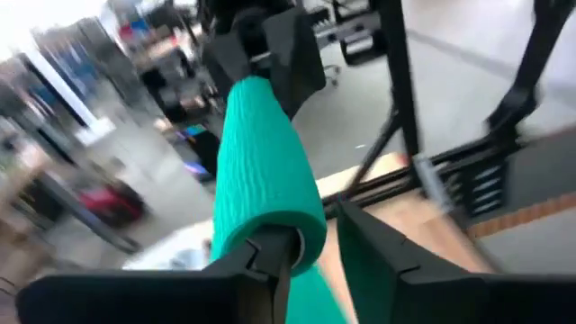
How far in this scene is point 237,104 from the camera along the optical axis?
15.3 cm

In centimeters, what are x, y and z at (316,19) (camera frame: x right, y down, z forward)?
(1.9, -10.4, 20.9)

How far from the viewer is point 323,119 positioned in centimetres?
281.8

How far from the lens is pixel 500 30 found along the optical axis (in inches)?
103.58

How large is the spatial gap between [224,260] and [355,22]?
211mm

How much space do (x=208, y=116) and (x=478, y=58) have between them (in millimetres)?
2915

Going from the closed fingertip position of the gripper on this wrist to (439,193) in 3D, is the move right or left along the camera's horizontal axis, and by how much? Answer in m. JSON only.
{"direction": "right", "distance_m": 0.339}

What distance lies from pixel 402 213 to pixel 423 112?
178.1 cm

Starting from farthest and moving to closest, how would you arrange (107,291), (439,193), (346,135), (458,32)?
(458,32) → (346,135) → (439,193) → (107,291)

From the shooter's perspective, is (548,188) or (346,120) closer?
(548,188)

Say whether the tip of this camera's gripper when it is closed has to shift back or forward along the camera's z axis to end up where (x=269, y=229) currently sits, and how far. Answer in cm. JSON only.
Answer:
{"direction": "back", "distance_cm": 3.0}

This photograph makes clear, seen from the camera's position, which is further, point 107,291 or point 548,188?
point 548,188

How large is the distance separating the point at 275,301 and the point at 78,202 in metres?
2.229

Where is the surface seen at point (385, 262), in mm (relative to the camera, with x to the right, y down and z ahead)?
(21, 22, 65)

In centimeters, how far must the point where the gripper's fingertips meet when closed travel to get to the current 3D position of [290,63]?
10.5

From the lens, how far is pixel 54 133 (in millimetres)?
3100

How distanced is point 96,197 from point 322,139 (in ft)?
6.215

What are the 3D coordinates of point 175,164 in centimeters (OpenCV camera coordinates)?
(-117.3, -0.1, 299.5)

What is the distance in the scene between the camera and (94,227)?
188.8cm

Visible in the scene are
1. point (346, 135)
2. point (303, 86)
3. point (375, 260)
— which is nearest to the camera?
point (375, 260)

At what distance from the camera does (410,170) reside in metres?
0.724

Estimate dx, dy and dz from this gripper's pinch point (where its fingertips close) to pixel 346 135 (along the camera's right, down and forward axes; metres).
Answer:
(0.463, -0.262, 2.348)

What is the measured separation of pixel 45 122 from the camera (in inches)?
120.15

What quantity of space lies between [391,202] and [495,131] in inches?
12.05

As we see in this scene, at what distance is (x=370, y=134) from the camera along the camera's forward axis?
233.1 cm

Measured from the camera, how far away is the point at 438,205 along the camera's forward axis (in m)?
0.682

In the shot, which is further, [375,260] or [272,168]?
[272,168]
